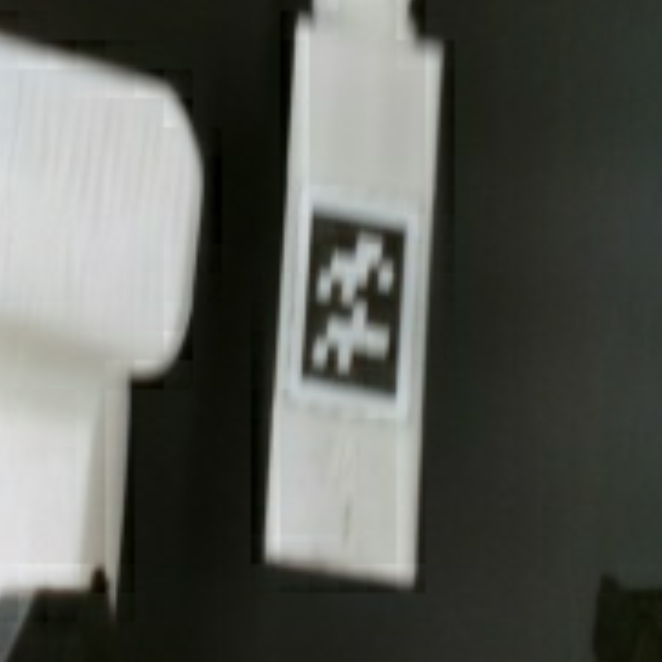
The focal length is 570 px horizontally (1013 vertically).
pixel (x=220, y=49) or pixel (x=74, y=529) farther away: pixel (x=220, y=49)
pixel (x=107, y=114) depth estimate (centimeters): 12
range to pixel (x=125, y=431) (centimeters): 13
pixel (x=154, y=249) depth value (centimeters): 12
